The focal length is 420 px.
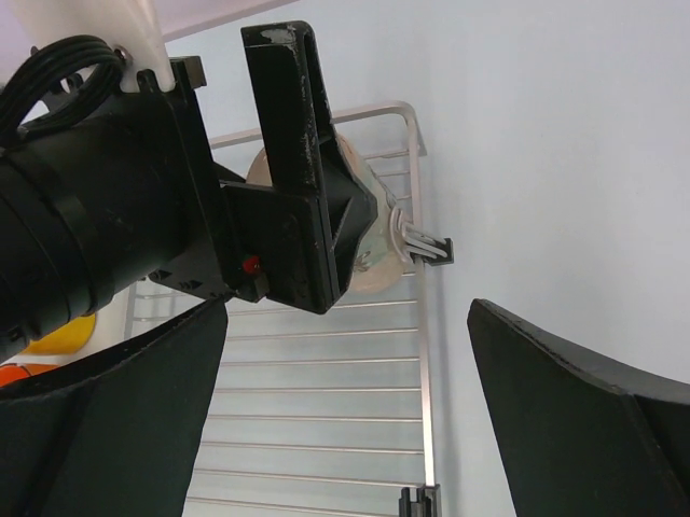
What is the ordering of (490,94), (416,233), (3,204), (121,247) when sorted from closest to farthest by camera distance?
(3,204) < (121,247) < (416,233) < (490,94)

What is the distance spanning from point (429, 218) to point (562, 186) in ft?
0.396

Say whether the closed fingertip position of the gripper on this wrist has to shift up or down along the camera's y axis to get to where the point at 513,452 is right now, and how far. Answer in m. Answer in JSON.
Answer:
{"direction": "down", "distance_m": 0.033}

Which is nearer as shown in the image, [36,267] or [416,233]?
[36,267]

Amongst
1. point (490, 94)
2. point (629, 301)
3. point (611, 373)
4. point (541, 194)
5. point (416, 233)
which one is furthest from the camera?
point (490, 94)

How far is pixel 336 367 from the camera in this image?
40.3 centimetres

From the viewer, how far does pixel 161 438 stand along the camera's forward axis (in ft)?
0.334

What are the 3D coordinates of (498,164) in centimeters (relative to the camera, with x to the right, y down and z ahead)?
(14.2, -9.2, 40.0)

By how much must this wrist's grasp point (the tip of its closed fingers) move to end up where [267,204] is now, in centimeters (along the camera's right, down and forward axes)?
(-2.8, -3.7, 0.3)

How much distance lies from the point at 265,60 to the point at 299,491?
37.6 cm

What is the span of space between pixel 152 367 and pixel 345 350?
1.036 feet

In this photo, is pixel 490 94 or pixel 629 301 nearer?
pixel 629 301

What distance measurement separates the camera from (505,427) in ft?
0.378

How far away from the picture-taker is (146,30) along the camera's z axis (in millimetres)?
130

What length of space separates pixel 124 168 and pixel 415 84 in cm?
38.0

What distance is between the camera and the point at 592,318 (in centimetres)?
34.4

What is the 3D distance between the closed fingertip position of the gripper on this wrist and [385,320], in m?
0.255

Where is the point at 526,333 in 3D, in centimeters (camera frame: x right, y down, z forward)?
(4.5, 1.8, 10.7)

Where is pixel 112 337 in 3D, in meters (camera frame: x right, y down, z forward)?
(-0.283, 0.092, 0.499)

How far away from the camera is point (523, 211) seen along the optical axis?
1.253 ft

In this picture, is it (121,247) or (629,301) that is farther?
(629,301)

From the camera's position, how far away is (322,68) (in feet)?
1.630

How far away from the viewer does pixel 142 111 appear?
13.8 cm

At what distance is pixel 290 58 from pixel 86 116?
0.080 meters

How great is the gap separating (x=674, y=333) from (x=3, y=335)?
40.6cm

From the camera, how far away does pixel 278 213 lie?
15.2 cm

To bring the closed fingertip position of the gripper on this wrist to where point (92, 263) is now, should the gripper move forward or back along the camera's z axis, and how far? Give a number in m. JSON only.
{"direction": "back", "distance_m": 0.021}
